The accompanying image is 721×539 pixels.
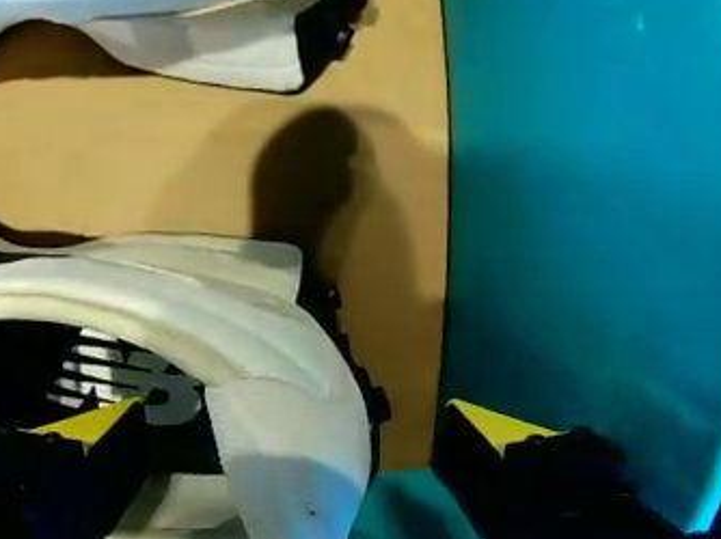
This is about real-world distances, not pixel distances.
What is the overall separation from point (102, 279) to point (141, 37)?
8.8cm

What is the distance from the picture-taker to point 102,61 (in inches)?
5.74

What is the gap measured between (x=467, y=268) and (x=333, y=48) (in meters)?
0.096

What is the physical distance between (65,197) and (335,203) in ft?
0.356

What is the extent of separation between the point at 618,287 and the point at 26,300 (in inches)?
4.98

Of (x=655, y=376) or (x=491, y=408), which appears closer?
(x=655, y=376)

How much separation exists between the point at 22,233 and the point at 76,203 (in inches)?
1.15

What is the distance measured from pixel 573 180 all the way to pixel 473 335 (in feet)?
0.252

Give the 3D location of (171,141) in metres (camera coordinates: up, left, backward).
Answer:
(0.049, 0.071, -0.157)

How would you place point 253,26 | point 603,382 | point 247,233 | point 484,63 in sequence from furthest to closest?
point 247,233 → point 484,63 → point 253,26 → point 603,382

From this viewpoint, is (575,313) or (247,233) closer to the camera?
(575,313)

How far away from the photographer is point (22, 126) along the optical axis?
142mm

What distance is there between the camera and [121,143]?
0.153 metres

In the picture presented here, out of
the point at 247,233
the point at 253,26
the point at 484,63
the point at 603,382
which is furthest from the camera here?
the point at 247,233

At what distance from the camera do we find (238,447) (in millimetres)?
66

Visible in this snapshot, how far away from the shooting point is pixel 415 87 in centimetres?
17.4

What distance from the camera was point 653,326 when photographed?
0.079 meters

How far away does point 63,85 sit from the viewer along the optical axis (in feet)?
0.471

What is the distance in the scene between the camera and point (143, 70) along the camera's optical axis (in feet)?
0.493

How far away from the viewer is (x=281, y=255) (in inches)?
6.12

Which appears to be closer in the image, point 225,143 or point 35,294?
point 35,294

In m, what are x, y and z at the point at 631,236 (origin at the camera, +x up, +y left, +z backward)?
(0.006, -0.059, -0.086)

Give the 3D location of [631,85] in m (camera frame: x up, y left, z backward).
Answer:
(0.038, -0.060, -0.080)
